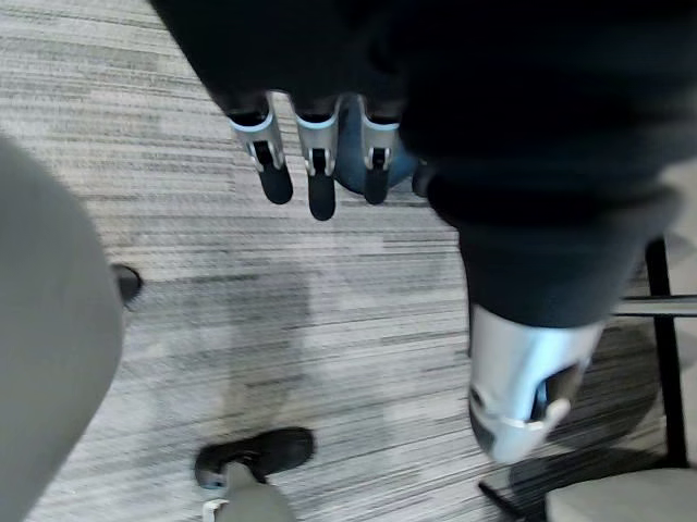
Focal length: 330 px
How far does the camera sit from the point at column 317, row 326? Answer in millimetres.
About 570 mm

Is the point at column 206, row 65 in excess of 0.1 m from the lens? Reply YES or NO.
NO

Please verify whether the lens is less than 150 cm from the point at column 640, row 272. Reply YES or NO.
YES

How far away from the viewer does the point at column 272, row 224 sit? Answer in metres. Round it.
About 0.56 m

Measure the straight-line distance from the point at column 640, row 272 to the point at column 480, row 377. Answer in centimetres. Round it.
About 103 cm

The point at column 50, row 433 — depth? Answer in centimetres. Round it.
About 12 cm

